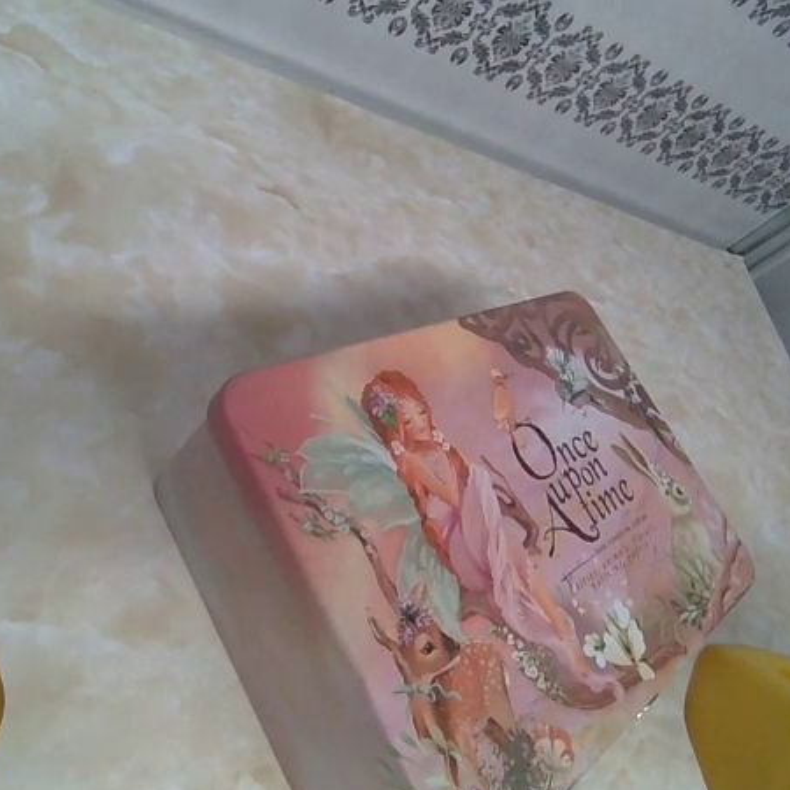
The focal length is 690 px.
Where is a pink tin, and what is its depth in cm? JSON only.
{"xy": [452, 538], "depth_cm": 25.7}
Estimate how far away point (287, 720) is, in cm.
25.5
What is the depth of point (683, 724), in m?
0.400
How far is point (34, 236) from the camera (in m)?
0.321
